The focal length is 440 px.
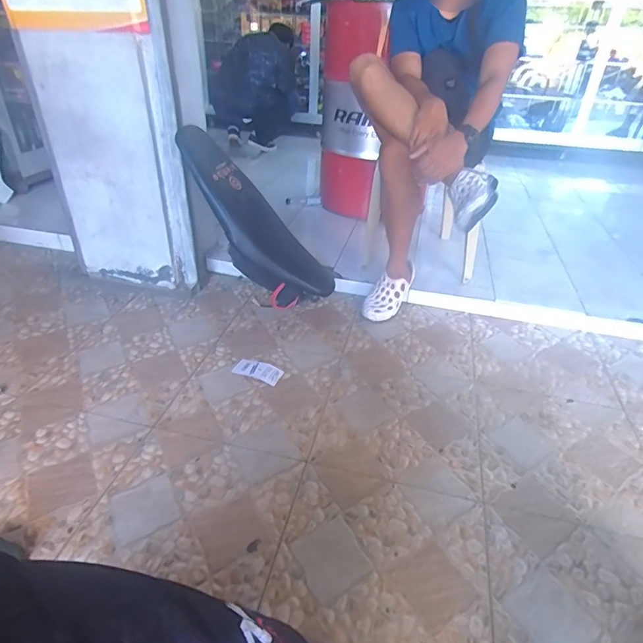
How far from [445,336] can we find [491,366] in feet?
0.608

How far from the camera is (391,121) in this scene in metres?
1.243

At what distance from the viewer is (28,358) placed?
131.2cm

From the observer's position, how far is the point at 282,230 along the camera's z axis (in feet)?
4.912

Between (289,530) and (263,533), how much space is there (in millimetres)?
54

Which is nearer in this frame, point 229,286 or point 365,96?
point 365,96

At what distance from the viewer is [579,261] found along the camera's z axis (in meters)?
1.907

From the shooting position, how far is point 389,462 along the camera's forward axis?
1.060 metres

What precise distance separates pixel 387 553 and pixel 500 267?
132.4 cm

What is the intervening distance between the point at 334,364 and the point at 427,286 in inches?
36.74

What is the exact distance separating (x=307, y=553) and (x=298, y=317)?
0.834m

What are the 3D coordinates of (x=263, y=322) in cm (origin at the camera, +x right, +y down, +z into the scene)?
(-20.4, 0.3, 153.2)

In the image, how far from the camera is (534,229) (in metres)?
2.197

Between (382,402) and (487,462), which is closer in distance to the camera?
(487,462)

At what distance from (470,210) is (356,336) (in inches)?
23.74

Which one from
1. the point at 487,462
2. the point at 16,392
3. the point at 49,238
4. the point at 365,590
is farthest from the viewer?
the point at 49,238

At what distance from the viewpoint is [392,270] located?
1.540m

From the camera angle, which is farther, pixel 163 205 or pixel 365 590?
pixel 163 205

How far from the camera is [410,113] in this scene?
1.251 metres

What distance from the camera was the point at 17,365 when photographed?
1.284 metres

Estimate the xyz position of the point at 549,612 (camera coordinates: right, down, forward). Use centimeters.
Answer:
(41.4, 52.8, 80.9)

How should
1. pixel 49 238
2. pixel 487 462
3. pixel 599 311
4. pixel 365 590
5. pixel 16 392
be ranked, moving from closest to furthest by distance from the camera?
pixel 365 590
pixel 487 462
pixel 16 392
pixel 599 311
pixel 49 238

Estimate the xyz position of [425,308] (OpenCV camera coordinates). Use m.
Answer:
(0.390, -0.049, 1.645)
